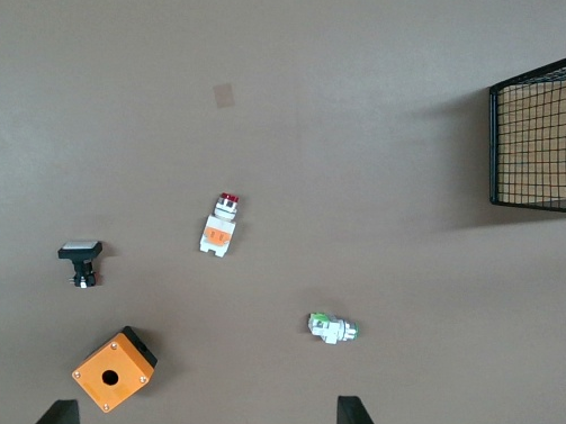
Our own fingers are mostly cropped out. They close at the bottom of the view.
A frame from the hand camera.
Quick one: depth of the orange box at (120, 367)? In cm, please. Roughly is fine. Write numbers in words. fifty-seven centimetres
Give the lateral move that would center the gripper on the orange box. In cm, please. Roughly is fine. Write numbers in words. left: fourteen centimetres
